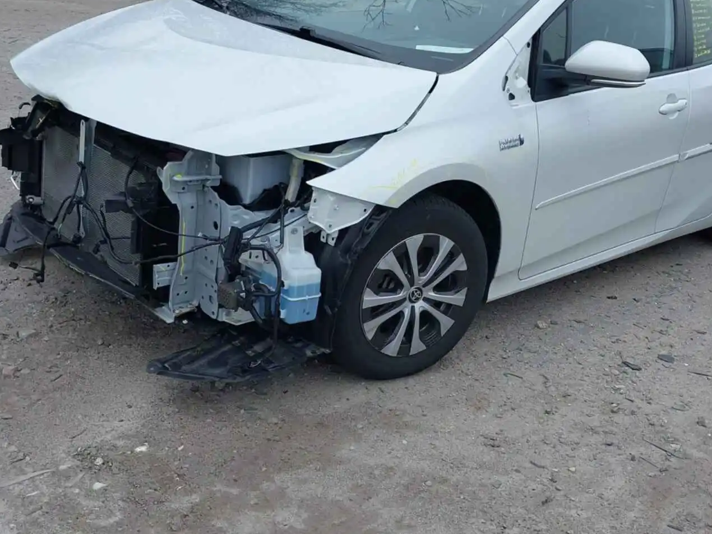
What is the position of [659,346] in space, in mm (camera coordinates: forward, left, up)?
(4841, -1460, -382)

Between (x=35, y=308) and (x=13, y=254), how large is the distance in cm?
61

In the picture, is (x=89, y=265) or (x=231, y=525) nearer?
(x=231, y=525)

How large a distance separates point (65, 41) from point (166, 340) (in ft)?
4.64

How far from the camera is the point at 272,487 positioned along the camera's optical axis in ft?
11.4

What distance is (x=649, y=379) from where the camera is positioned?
4497mm

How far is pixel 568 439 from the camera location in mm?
3945

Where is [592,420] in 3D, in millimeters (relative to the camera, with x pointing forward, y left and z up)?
(4094, -956, -621)

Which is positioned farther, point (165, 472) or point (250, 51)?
point (250, 51)

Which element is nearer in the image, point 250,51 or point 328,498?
point 328,498

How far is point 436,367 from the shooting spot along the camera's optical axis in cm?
437

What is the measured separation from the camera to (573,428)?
13.2ft

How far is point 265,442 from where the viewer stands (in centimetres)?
372

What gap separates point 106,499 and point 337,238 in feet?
3.91

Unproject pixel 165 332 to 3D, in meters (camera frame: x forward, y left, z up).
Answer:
(4.39, 0.81, -0.28)

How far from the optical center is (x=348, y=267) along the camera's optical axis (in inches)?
147

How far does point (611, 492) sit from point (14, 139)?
9.41ft

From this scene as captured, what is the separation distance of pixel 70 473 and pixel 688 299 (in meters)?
3.45

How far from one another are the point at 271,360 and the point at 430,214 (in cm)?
83

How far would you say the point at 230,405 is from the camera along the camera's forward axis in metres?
3.94

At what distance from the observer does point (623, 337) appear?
4.89 meters
